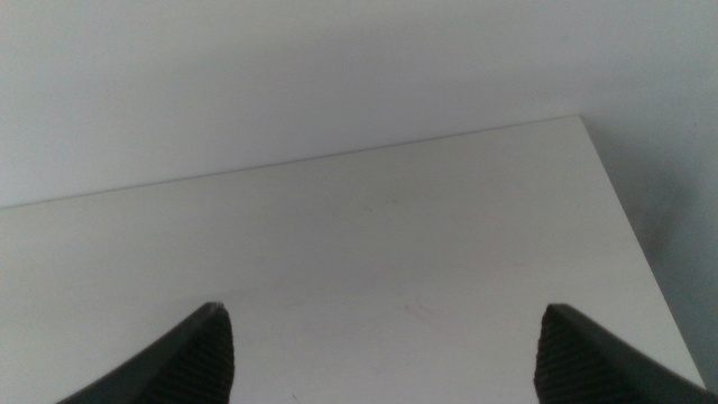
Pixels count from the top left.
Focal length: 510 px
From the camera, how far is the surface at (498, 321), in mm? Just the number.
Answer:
474
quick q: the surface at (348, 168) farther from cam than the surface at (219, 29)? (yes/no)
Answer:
yes
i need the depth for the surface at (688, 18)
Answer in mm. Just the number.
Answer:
526
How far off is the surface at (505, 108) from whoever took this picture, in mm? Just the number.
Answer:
610
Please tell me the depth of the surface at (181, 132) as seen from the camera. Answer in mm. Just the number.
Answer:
623
